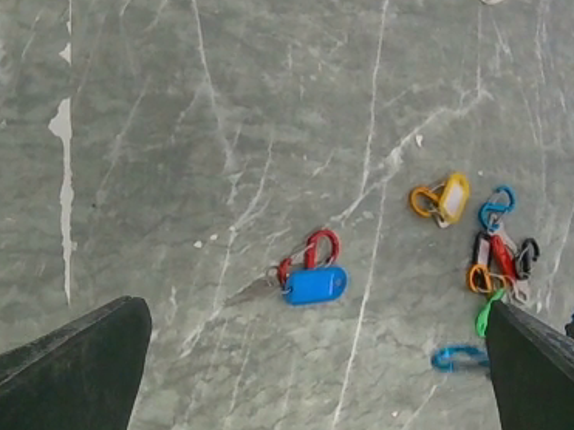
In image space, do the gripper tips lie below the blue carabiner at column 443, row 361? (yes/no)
no
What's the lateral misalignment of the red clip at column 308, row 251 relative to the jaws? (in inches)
left 0.9in
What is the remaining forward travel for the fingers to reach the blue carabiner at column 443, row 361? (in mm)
140mm
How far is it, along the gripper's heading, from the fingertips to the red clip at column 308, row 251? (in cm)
15.7cm
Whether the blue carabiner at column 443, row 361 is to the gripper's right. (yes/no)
yes
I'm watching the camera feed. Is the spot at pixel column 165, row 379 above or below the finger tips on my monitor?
below
